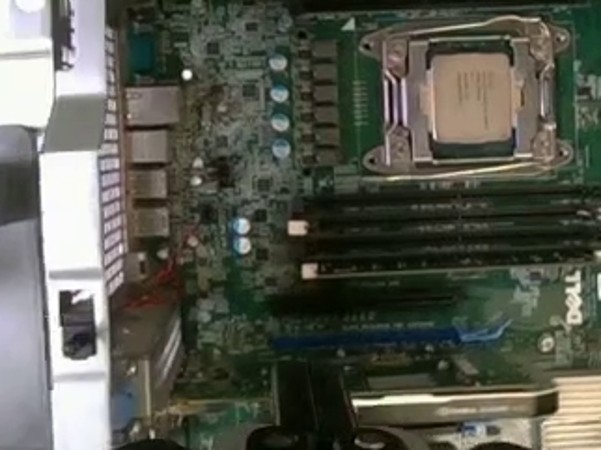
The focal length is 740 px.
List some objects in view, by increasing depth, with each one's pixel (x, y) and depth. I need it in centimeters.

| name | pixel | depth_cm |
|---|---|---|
| black memory slot | [363, 266] | 34.6 |
| silver CPU processor | [467, 99] | 35.0 |

